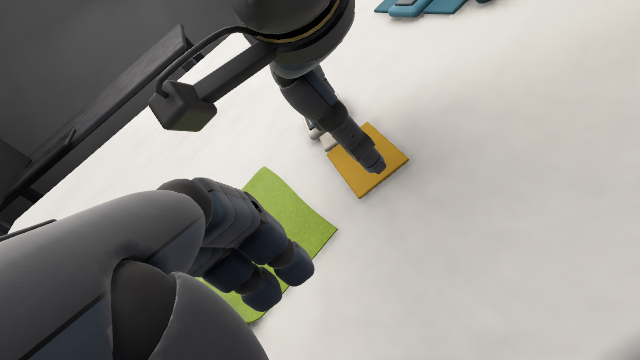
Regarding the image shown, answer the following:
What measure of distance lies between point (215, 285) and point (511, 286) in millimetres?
154

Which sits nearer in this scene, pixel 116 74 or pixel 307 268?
pixel 307 268

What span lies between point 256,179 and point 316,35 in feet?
0.84

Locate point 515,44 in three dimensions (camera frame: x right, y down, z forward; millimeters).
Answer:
(166, -115, 331)

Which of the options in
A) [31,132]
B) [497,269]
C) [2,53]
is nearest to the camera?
[497,269]

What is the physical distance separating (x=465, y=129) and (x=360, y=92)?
0.15 m

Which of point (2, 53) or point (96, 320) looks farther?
point (2, 53)

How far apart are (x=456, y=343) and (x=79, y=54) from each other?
8.872 ft

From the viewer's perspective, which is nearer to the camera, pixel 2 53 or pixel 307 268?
pixel 307 268

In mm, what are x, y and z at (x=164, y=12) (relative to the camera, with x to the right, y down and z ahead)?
(-931, -1003, 2334)

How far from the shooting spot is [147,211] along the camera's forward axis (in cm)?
8.5

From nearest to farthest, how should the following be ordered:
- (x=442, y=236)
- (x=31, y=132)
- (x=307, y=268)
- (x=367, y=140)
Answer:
(x=307, y=268) → (x=442, y=236) → (x=367, y=140) → (x=31, y=132)

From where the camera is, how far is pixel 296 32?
20.0cm

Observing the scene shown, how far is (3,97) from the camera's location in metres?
2.29

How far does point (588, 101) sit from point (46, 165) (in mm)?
1885

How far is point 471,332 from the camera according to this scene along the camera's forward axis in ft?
0.67

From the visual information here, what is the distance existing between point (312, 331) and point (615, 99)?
24.4 centimetres

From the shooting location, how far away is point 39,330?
1.92 inches

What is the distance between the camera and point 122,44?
2347 mm

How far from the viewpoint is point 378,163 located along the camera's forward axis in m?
0.28

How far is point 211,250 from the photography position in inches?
5.59

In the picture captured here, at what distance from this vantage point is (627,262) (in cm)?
18.5

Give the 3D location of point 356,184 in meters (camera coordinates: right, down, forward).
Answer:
(0.031, 0.004, 0.329)
